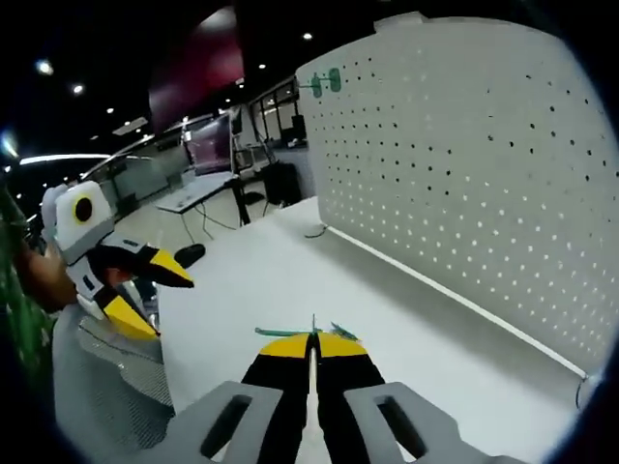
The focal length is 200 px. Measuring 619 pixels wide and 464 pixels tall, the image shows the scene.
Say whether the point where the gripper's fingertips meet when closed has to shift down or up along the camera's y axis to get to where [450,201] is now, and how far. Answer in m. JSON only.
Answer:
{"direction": "up", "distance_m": 0.102}

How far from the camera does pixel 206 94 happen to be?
470 millimetres

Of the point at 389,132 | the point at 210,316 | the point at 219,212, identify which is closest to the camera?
the point at 389,132

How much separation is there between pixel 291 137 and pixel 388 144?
2.71 meters

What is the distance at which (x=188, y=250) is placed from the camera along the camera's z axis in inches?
17.49

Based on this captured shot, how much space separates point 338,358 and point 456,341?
0.733 ft

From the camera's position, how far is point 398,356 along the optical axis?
0.20m

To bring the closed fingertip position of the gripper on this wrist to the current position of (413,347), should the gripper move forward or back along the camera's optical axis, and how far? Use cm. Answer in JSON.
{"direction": "forward", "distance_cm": 7.8}

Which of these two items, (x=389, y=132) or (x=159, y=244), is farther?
(x=159, y=244)

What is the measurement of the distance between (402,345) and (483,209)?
0.625 feet

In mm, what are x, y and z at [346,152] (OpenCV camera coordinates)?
(57, -148, 323)

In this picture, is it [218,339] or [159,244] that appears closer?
[218,339]

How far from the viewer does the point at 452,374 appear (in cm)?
15.6

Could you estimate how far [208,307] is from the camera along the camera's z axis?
1.030 ft

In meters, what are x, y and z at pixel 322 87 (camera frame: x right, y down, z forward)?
(0.016, -0.267, 0.286)

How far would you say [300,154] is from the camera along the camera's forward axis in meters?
2.32

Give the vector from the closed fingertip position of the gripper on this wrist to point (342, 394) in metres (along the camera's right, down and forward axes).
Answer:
(-0.002, -0.004, -0.075)

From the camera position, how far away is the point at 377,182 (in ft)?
0.98

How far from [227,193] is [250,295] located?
4.28 meters

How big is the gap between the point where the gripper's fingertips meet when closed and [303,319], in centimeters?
16.3

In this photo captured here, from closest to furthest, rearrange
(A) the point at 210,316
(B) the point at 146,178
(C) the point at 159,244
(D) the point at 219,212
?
(A) the point at 210,316
(C) the point at 159,244
(D) the point at 219,212
(B) the point at 146,178

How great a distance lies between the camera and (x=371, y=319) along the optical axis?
0.26 m

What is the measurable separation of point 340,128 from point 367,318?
0.30m

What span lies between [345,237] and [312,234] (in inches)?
3.09

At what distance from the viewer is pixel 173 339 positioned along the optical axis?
0.25 metres

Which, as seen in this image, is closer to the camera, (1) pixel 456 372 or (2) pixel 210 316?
(1) pixel 456 372

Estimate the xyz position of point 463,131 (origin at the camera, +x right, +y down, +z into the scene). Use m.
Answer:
(0.163, -0.116, 0.153)
